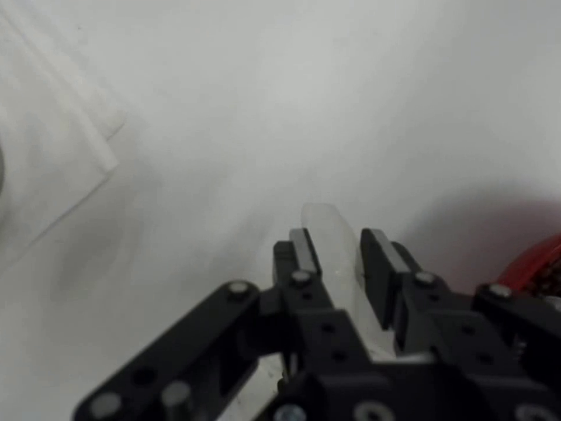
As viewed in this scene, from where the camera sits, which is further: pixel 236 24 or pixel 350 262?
pixel 236 24

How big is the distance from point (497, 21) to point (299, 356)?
25.9cm

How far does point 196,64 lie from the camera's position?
25.9 centimetres

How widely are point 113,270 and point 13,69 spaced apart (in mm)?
136

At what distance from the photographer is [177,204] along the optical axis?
273mm

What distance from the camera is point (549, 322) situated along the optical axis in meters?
0.11

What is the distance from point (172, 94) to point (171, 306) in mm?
138

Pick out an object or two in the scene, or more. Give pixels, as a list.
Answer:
- pale handle [329, 218]

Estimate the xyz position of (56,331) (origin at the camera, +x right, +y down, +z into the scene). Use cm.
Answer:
(-15.2, 8.2, 28.2)

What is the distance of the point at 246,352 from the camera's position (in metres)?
0.12

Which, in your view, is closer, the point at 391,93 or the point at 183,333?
the point at 183,333

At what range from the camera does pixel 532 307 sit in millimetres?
119

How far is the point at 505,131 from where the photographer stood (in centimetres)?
28.2

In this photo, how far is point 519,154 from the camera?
28.5 cm

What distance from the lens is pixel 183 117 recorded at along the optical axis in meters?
0.26

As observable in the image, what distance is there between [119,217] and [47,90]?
87 mm

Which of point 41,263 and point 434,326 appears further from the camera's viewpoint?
point 41,263

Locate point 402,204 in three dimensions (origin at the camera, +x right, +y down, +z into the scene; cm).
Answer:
(7.9, -0.4, 28.5)
